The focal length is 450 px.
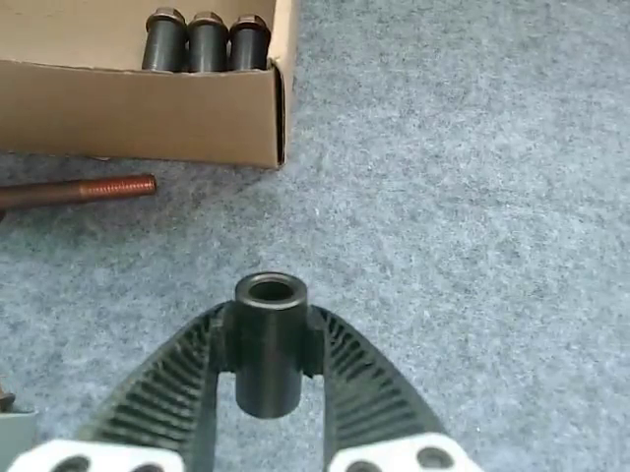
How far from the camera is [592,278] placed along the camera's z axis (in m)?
0.19

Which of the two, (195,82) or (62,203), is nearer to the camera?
(195,82)

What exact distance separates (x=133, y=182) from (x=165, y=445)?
133 mm

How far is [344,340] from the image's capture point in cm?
11.0

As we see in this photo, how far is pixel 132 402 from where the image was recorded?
86 mm

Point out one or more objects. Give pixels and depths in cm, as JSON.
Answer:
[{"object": "black sleeve", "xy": [268, 339], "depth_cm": 11.1}]

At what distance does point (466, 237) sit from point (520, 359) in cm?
5.2

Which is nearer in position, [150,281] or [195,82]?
[195,82]

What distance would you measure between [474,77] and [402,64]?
3.7 cm

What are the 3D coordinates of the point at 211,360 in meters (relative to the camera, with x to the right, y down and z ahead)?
(-0.022, 0.030, 0.103)

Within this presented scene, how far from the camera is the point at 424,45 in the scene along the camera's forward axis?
0.765ft

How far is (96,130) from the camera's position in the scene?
17.7cm

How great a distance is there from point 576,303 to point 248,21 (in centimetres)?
18.7

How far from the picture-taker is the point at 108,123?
0.563ft

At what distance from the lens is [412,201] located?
19.7cm

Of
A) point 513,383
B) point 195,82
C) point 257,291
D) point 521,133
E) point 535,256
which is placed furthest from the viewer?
point 521,133

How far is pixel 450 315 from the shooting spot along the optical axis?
0.18 meters

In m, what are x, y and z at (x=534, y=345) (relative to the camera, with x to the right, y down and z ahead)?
(0.088, 0.046, 0.174)
